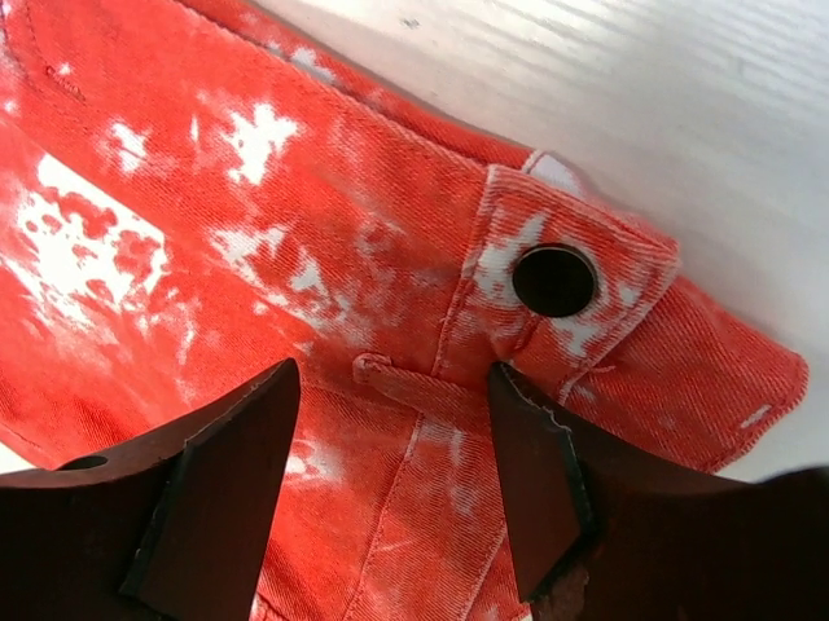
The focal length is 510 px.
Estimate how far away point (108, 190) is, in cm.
15.5
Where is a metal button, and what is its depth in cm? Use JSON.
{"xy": [553, 278], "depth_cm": 12.1}
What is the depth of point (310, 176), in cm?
13.2
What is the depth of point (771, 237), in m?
0.11
